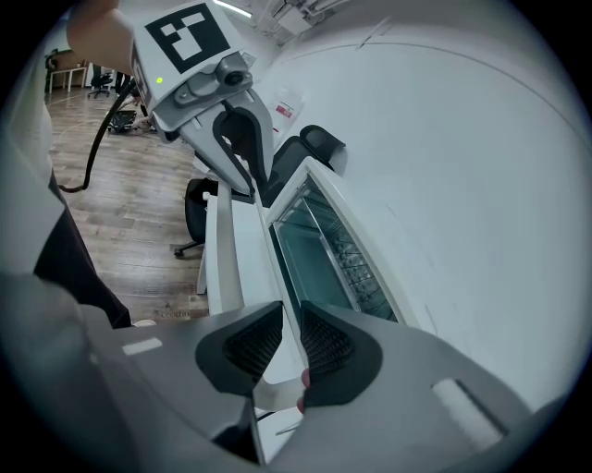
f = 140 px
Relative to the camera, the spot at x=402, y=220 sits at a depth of 49.0 cm.
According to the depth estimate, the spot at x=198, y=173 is 151.1 cm from the camera.
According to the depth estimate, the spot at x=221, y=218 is 13.7 cm from the camera.
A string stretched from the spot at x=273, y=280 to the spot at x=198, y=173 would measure 188.8 cm.
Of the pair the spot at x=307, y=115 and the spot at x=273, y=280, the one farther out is the spot at x=307, y=115.
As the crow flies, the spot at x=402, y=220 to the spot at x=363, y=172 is 31.9 cm.
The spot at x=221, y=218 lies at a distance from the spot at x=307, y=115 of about 140.5 cm.
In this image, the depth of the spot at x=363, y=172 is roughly 64.9 cm.
